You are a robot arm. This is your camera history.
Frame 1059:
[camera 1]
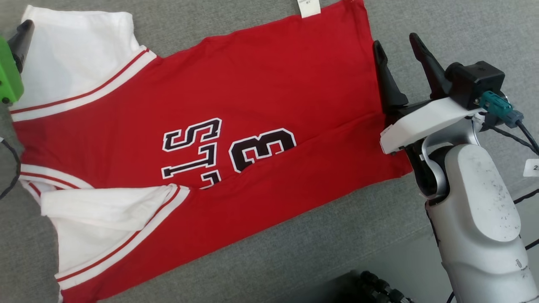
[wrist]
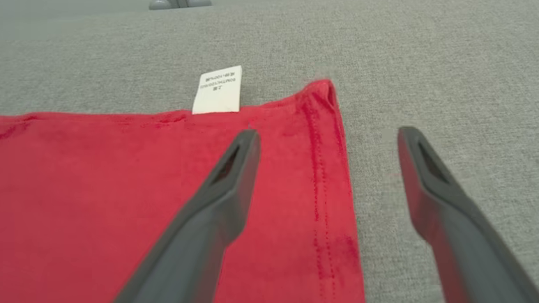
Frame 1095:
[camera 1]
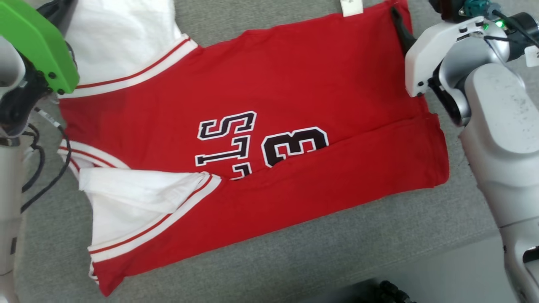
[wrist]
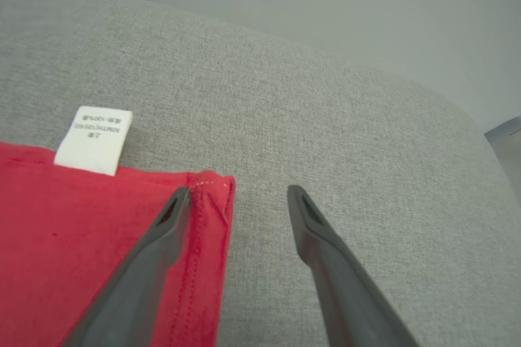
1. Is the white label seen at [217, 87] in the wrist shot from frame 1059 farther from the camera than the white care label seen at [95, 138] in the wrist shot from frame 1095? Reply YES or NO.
YES.
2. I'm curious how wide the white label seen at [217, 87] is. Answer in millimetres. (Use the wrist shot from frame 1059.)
Roughly 26 millimetres.
